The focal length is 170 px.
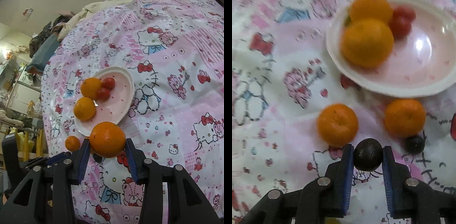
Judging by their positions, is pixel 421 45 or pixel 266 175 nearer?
pixel 266 175

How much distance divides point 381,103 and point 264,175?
0.526 feet

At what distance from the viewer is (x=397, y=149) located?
0.175 meters

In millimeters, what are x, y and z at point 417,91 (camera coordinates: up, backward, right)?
(22, -165, 78)

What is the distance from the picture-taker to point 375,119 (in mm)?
185

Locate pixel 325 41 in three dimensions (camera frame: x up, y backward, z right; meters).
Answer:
(0.095, -0.210, -0.027)

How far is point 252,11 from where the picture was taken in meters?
0.219

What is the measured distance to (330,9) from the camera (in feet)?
0.740

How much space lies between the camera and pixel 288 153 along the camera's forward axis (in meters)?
0.169

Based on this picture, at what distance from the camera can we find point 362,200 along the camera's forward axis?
159 millimetres

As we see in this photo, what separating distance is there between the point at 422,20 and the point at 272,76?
0.239 meters

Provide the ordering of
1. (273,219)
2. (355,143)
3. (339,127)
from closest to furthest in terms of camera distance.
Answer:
(273,219) → (339,127) → (355,143)

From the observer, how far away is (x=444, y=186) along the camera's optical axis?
15.0 cm

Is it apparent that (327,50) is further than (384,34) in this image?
Yes

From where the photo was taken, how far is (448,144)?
0.167 meters

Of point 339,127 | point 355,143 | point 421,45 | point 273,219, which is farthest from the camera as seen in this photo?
point 421,45

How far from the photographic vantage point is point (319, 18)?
0.221m

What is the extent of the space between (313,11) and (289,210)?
260mm

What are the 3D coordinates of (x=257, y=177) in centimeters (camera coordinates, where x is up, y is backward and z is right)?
(-7.4, -16.2, -10.2)

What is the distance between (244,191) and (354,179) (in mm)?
136

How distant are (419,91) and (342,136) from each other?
9.5 centimetres

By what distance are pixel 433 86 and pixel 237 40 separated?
0.291 metres

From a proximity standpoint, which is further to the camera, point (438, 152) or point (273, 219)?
point (438, 152)
